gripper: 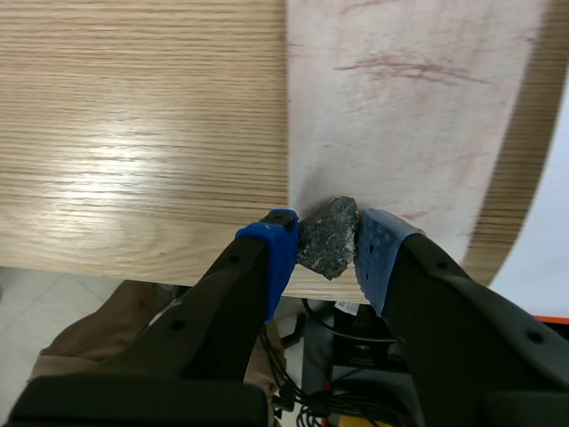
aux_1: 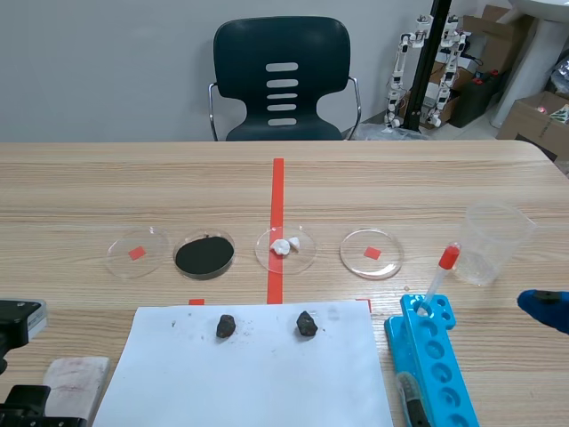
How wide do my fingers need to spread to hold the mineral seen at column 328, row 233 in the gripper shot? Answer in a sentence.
The mineral seen at column 328, row 233 in the gripper shot measures 2.2 cm across.
